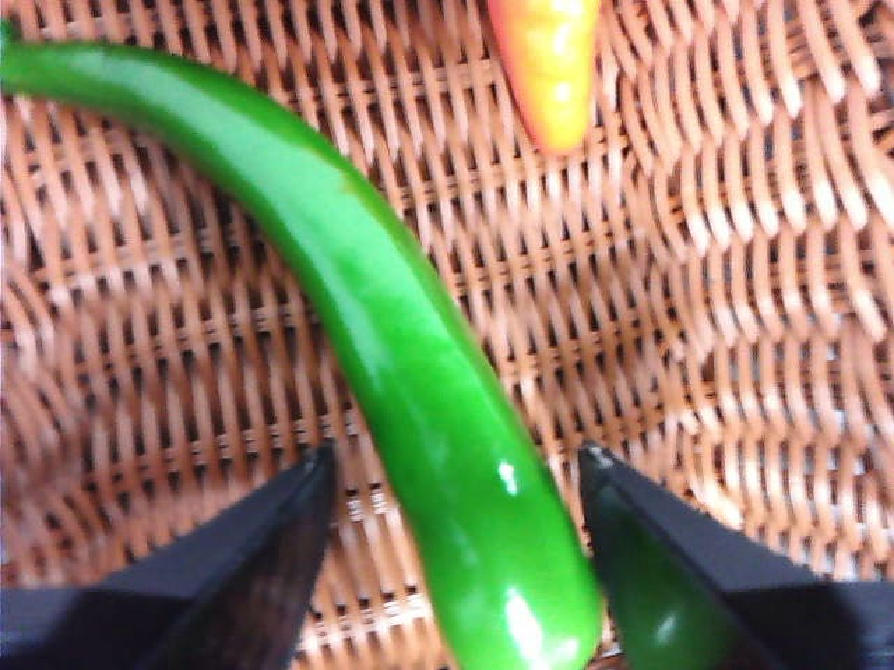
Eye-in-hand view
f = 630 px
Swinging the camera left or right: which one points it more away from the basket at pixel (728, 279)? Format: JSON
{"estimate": "left"}
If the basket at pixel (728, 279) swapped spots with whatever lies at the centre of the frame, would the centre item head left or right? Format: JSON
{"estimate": "right"}
